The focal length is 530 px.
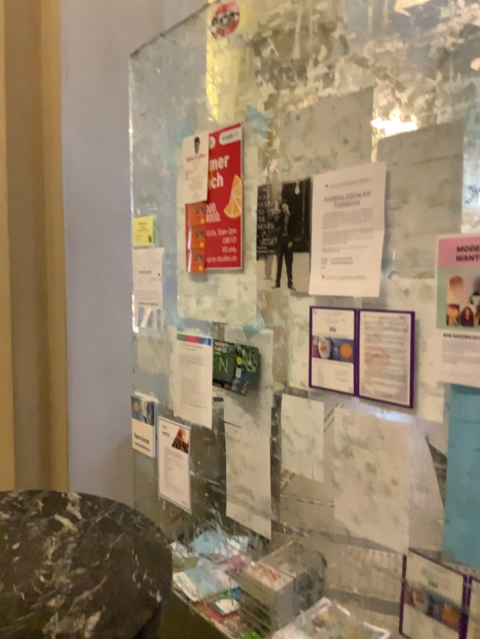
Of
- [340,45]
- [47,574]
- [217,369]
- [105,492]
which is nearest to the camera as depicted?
[47,574]

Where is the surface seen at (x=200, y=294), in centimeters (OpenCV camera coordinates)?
(-13, -6, 176)

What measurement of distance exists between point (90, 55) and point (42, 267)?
40.0 inches

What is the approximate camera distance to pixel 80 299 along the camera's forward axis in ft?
8.37

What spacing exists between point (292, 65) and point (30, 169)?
1.59 meters

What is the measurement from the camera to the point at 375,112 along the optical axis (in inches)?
47.3

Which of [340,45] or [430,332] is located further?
[340,45]

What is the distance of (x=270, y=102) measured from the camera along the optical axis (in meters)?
1.45

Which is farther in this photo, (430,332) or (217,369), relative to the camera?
(217,369)

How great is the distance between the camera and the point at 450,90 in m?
1.06

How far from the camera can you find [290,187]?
4.56ft

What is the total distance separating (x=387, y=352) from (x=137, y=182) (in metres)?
1.26

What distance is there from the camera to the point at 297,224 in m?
1.37

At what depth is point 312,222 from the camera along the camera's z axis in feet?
4.35

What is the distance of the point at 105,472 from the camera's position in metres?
2.65

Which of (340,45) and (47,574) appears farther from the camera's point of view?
(340,45)

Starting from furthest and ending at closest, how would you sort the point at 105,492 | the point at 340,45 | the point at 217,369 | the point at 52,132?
the point at 105,492 > the point at 52,132 > the point at 217,369 > the point at 340,45

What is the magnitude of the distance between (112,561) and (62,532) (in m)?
0.15

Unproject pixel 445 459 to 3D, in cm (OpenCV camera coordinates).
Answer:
(43, 31, 111)

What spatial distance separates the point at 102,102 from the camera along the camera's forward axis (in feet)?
8.31

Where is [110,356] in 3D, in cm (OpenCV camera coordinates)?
(-63, 22, 260)

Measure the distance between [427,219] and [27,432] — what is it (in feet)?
7.19

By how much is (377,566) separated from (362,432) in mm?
312
